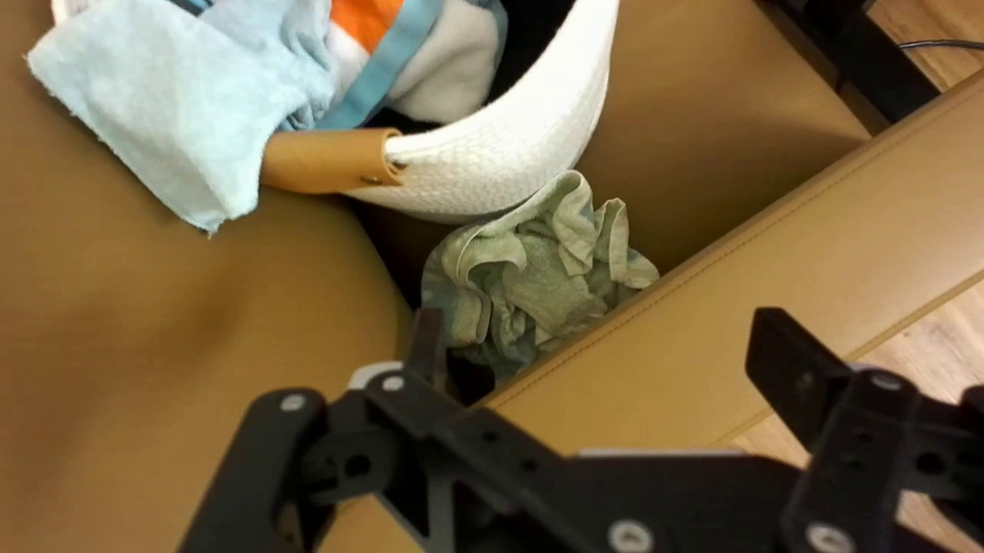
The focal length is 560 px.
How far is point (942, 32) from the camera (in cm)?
105.6
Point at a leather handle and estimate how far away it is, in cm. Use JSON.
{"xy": [330, 160], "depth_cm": 29.4}
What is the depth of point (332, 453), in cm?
11.1
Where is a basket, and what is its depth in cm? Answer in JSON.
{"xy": [530, 146], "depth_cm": 34.1}
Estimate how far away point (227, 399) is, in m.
0.339
